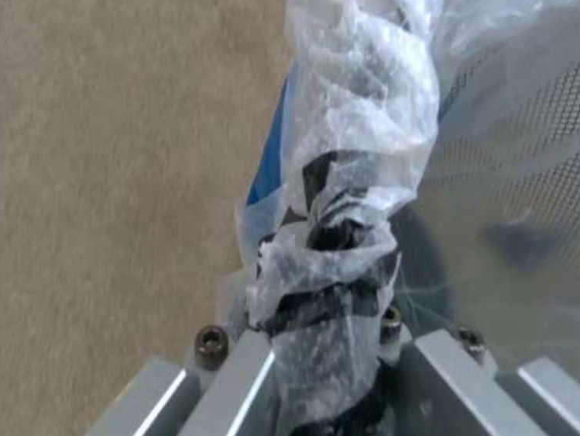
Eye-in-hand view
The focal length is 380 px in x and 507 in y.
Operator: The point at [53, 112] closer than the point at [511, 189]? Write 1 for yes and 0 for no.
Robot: 0
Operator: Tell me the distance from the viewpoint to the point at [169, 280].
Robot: Approximately 379 mm.
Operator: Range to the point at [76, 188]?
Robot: Approximately 380 mm.
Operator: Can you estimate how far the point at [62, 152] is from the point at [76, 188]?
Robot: Approximately 34 mm.
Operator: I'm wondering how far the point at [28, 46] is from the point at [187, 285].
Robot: Approximately 266 mm.
